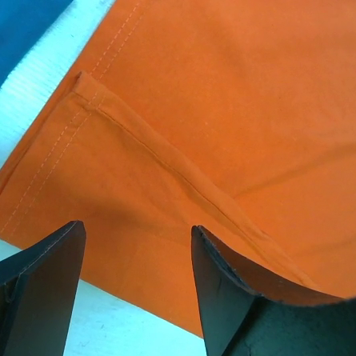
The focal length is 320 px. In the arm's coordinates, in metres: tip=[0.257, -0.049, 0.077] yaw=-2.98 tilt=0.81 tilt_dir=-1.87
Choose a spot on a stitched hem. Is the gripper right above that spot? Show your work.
Stitched hem: at (49, 156)
Where the gripper would land: (101, 207)
Gap right in the picture ≈ -0.032 m
Gap up in the picture ≈ 0.033 m
Picture right, in the arm's axes = (cos(yaw), sin(yaw)) = (cos(-2.98), sin(-2.98)) = (-0.987, -0.161)
Picture up, in the arm's axes = (-sin(yaw), cos(yaw)) = (0.161, -0.987)
Move = gap right * picture right + gap up * picture up = -0.032 * (-0.987, -0.161) + 0.033 * (0.161, -0.987) = (0.037, -0.027) m
New position = tip + move = (0.257, -0.049) + (0.037, -0.027) = (0.294, -0.076) m
Distance to move = sqrt(0.037^2 + (-0.027)^2) = 0.046 m
Lined up (within 0.02 m)? 0.046 >= 0.02, so no
